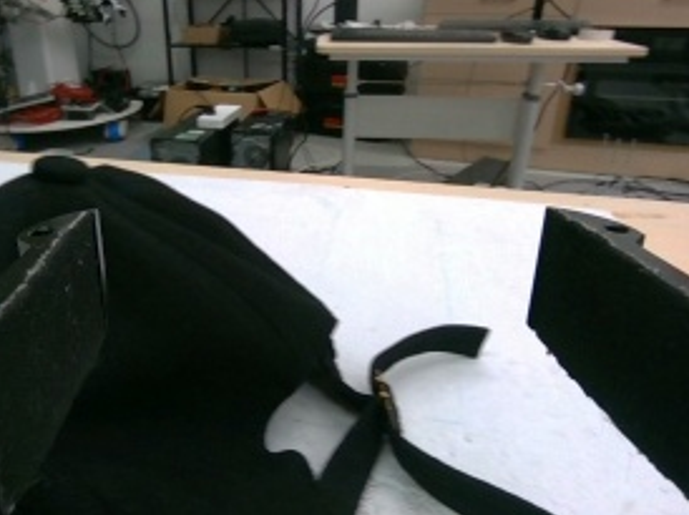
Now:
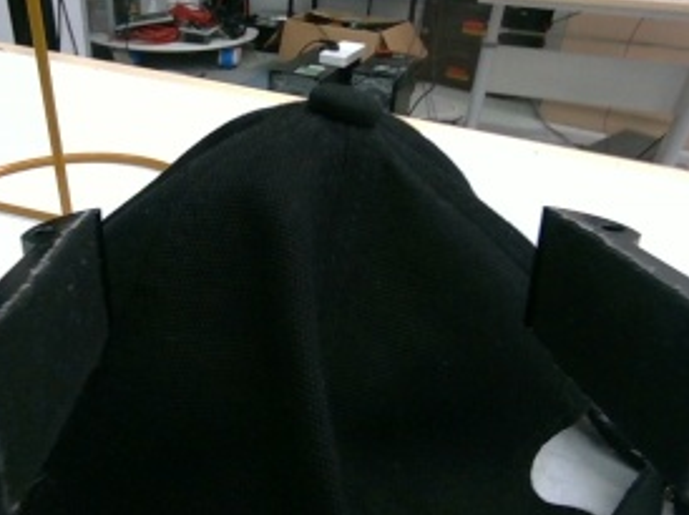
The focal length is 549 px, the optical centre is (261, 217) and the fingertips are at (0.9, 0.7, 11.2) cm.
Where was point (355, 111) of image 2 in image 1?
[57, 173]
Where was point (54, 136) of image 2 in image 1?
out of view
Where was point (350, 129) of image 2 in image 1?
[59, 186]
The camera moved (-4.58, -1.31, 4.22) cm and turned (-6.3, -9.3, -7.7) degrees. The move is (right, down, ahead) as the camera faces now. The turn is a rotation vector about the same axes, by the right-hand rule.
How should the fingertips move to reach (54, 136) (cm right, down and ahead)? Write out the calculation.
In image 1: out of view, so can't triangulate
Depth ≈ 25.8 cm
Right of the camera = (x - centre x) · depth / focal length = (54 - 261) · 25.8 / 549 = -9.7 cm
Down from the camera = (y - centre y) · depth / focal length = (136 - 217) · 25.8 / 549 = -3.8 cm
Offset = (right, down, depth) - fingertips = (-9.7, -3.8, 25.8) - (0.9, 0.7, 11.2) = (-10.6, -4.5, 14.6) cm
Would the fingertips close on that exact spot? no
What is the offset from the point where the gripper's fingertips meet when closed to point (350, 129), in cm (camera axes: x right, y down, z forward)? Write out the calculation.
In image 1: (59, 186)
Lens distortion: small
Without the rotation = (59, 186) rotated by (6.3, 9.3, 7.7) degrees = (163, 107)
Parallax in x = 163 - 350 = -187 px
Pixels from centre = 163 - 261 = -98 px
Depth = (focal length · move right - pixels from centre · move ahead) / parallax = (549 · (-4.58) - (-98) · 4.22) / (-187) = (-2514.42 - (-413.56)) / (-187) = -2100.86 / (-187) = 11.2 cm
Right of the camera = (x - centre x) · depth / focal length = (350 - 261) · 11.2 / 549 = 1.8 cm
Down from the camera = (y - centre y) · depth / focal length = (129 - 217) · 11.2 / 549 = -1.8 cm
Offset = (right, down, depth) - fingertips = (1.8, -1.8, 11.2) - (0.9, 0.7, 11.2) = (0.9, -2.5, 0.0) cm
Would the fingertips close on that exact spot? no
